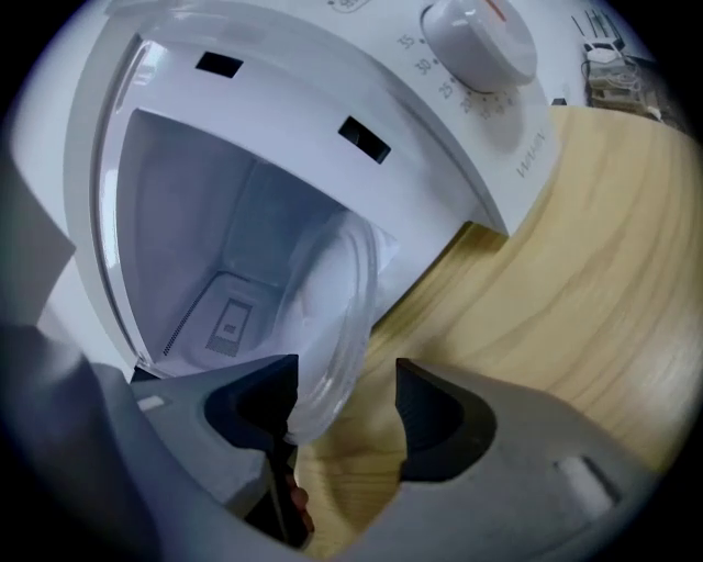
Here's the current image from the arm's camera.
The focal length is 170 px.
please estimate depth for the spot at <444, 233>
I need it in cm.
The camera is 9.5 cm from the spot at <444, 233>.
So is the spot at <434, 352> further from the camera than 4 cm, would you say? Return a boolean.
True
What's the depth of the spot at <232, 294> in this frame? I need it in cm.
It's 32.2 cm away.
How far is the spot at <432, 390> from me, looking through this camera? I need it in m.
0.056 m.
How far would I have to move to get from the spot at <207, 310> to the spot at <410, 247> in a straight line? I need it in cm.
roughly 35.8 cm
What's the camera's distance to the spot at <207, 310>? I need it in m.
I'd say 0.259 m.
